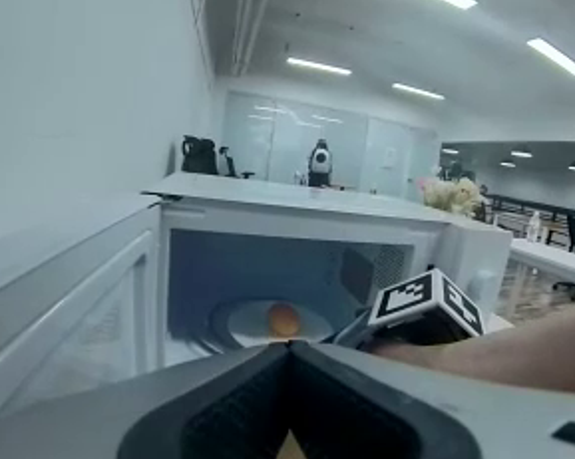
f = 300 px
As for pixel (106, 140) and pixel (72, 106), the farther away is pixel (106, 140).
As for pixel (388, 225) and pixel (56, 161), the farther away is pixel (56, 161).
As for pixel (468, 249) and pixel (466, 72), the farther away is pixel (466, 72).
Pixel (281, 100) lies at roughly 5.115 m from the camera.
The real-world distance between pixel (388, 225) and pixel (468, 249) is approximately 0.105 m.
